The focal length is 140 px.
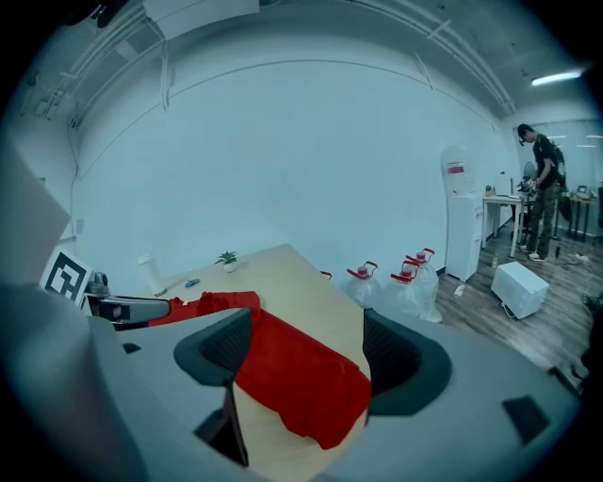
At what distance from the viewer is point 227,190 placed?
0.812 m

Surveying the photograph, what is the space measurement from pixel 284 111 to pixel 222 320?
1.134 m

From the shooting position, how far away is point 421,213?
1.023 metres

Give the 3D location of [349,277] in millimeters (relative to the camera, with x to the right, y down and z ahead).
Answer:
(348, 275, 1016)

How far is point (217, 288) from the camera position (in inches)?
18.43

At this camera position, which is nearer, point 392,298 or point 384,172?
point 392,298

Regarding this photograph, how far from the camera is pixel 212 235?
84.6 centimetres

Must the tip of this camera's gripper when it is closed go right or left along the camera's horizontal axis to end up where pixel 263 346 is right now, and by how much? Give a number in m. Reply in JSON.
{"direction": "left", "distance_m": 0.058}

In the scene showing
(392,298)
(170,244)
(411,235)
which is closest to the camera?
(392,298)

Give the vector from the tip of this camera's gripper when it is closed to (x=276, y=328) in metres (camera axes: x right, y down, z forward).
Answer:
(-0.042, 0.113, 0.136)

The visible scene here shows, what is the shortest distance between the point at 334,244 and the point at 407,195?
2.431 feet

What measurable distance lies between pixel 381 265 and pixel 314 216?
0.668m

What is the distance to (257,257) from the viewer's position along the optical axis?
0.761 m

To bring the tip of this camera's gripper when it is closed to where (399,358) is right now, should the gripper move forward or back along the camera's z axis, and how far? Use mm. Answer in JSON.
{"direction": "back", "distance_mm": 59}

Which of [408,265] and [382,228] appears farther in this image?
[382,228]

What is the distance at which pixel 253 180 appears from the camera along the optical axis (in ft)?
2.700

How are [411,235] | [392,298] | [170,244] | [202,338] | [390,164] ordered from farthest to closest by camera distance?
[411,235] > [390,164] > [170,244] > [392,298] > [202,338]

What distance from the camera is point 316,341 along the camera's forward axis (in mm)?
202

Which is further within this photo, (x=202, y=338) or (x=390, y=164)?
(x=390, y=164)

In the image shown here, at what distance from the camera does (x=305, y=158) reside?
837 millimetres

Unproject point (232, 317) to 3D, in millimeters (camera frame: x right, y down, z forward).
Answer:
(-39, 43, 70)

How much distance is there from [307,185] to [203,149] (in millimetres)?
738

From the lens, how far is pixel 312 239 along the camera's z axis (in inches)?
36.95

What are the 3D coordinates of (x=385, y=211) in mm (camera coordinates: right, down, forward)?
(629, -220, 975)

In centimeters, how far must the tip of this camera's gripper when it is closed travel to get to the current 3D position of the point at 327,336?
16.0

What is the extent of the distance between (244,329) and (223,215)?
36.21 inches

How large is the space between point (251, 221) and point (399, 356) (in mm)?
917
